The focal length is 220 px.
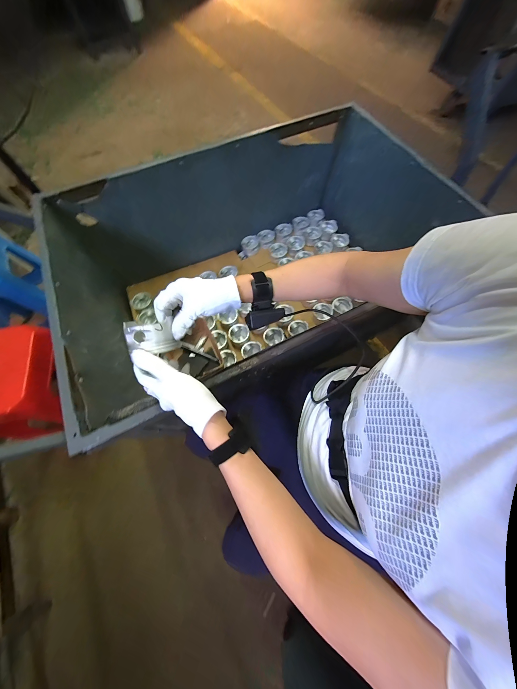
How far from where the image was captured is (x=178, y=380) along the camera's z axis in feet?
1.067

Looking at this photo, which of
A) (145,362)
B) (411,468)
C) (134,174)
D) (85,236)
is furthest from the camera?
(85,236)

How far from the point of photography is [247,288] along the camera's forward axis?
0.379 m

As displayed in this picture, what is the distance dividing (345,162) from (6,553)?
6.520 ft

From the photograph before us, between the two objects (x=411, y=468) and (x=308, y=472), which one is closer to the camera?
(x=411, y=468)

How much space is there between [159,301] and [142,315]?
24.54 inches

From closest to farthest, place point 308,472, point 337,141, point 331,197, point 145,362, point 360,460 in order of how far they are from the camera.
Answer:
point 360,460
point 145,362
point 308,472
point 337,141
point 331,197

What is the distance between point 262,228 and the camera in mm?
1083

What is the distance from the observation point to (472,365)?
0.172 m

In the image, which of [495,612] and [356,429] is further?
[356,429]

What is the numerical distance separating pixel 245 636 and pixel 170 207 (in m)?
1.545

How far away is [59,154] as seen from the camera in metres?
1.851

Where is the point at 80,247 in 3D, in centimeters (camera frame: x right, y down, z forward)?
(-57.5, -31.2, 72.4)

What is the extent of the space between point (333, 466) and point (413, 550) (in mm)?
164

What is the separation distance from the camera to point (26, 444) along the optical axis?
0.379 metres

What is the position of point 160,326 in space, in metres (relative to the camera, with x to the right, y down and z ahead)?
(-0.149, -0.027, 0.341)

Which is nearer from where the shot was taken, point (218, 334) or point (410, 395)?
point (410, 395)

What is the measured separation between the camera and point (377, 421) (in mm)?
234

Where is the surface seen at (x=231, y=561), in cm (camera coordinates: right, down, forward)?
(-6.5, 51.8, 53.5)

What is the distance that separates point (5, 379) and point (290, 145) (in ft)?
3.948

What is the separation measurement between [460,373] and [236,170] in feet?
3.108

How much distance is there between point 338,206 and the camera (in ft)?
3.500

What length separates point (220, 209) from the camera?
91.5cm
